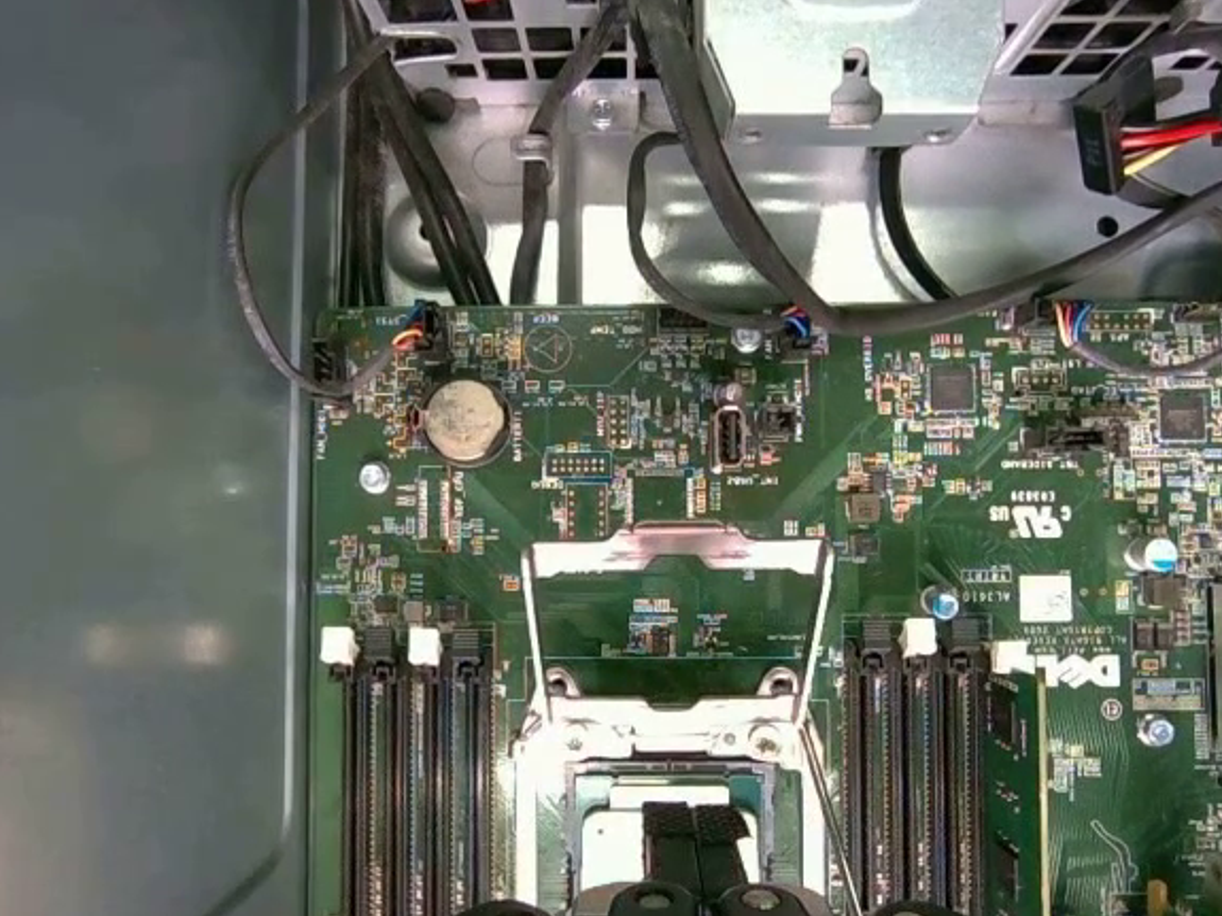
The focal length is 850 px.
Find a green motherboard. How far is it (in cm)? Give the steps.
Pixel: (1021, 506)
Opposite edges: (322, 638), (1217, 643)
Span in pixels = sqrt((1217 - 322)**2 + (643 - 638)**2) = 895 px
True span ~ 21.8 cm
Depth = focal length * true span / span in pixels = 850 * 21.8 / 895 = 20.7 cm
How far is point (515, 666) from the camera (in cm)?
21.1
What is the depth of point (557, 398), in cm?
21.4
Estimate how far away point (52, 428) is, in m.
0.124
